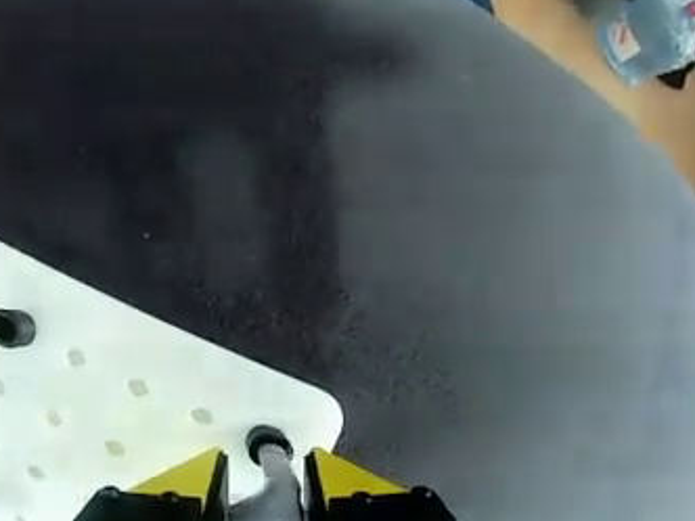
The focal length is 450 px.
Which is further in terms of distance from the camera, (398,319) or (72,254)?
(398,319)

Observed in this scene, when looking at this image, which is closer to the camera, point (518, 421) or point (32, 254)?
point (32, 254)

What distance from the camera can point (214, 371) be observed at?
4.62 inches

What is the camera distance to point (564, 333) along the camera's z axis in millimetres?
167

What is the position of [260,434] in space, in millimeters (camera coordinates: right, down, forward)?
(-23, 48, 115)

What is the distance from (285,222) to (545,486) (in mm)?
150

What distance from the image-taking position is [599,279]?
179 millimetres

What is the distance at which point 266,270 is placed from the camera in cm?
13.3

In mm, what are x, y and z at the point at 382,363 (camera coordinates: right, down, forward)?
(12, 33, 140)

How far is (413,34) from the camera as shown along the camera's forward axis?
0.165 meters

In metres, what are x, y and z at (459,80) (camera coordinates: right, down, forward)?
(0.047, -0.074, 0.168)

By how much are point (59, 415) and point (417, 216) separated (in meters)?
0.131

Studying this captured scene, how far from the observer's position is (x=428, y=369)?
0.145 m

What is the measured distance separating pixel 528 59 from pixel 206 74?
5.78 inches

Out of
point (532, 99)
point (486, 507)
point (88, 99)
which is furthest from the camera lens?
point (532, 99)

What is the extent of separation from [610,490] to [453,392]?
0.120 meters

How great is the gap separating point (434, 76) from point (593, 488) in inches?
7.70

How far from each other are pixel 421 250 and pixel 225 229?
65 millimetres

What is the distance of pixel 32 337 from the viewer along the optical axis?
0.100 metres

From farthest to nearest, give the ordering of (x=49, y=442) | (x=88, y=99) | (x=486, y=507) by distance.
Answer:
(x=486, y=507) > (x=88, y=99) > (x=49, y=442)

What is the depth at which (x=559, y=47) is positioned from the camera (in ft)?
4.302

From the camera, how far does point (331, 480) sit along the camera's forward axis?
8.8 cm

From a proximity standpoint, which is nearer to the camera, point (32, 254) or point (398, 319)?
point (32, 254)
